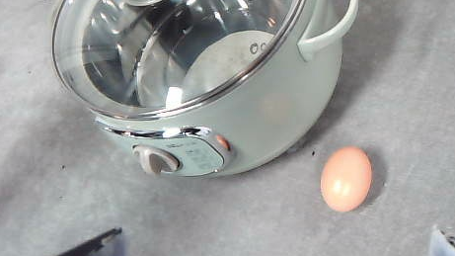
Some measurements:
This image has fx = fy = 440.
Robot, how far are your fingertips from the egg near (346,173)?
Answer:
approximately 0.241 meters
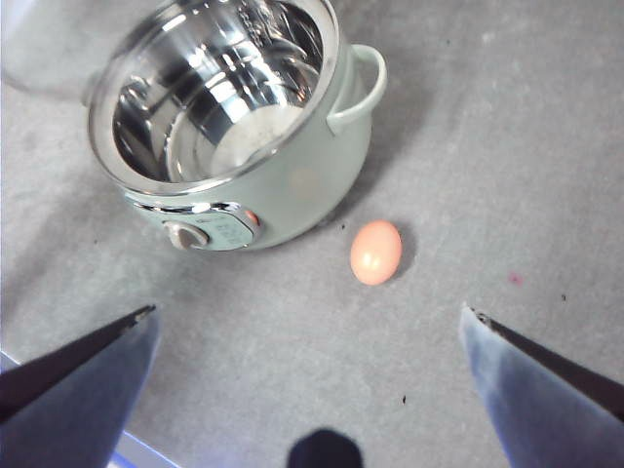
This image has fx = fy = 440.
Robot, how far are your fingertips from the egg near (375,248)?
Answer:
approximately 0.236 meters
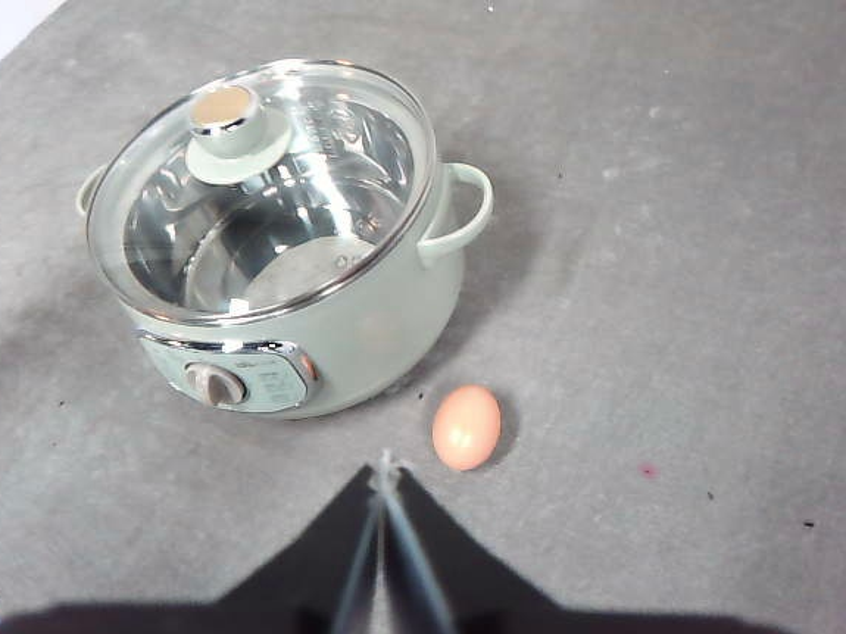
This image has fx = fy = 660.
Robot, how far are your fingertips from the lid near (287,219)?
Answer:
approximately 0.431 meters
